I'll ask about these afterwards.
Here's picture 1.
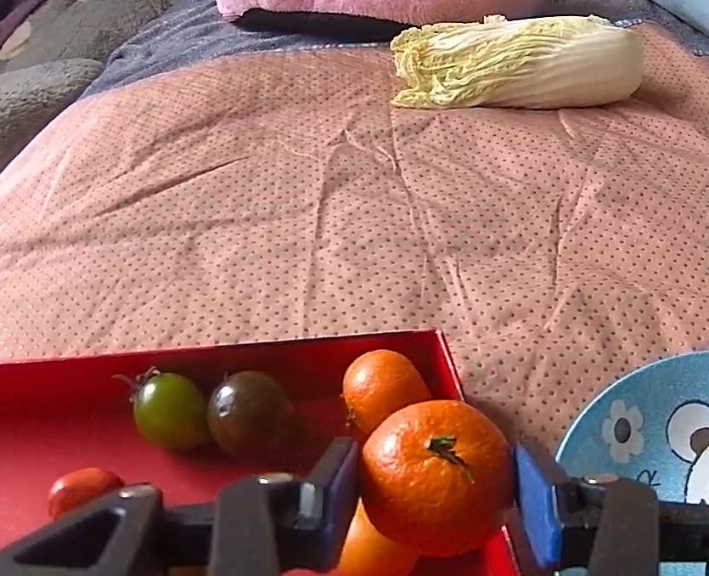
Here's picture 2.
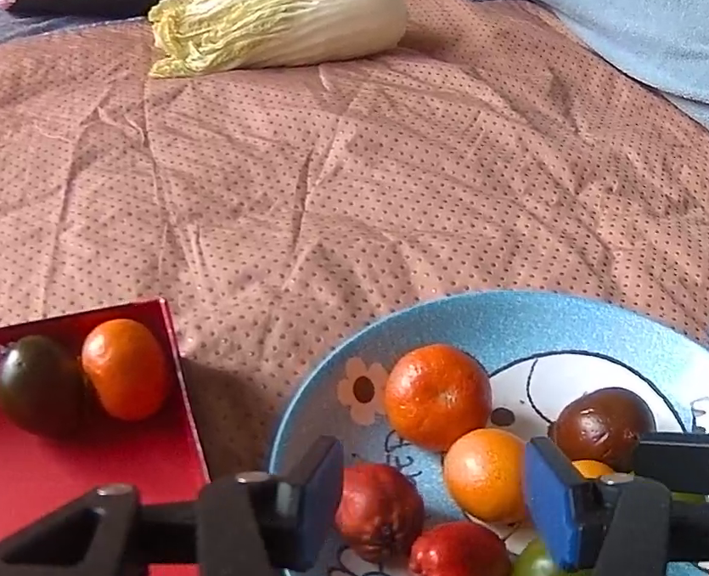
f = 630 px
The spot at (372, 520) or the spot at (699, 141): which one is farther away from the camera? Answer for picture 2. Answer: the spot at (699, 141)
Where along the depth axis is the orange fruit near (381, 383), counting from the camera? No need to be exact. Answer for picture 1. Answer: 236 millimeters
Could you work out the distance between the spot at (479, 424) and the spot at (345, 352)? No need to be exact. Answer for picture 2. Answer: 61 millimeters
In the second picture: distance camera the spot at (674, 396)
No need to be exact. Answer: 250 millimeters
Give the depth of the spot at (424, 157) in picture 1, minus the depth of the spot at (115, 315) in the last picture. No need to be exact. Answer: 190 millimeters
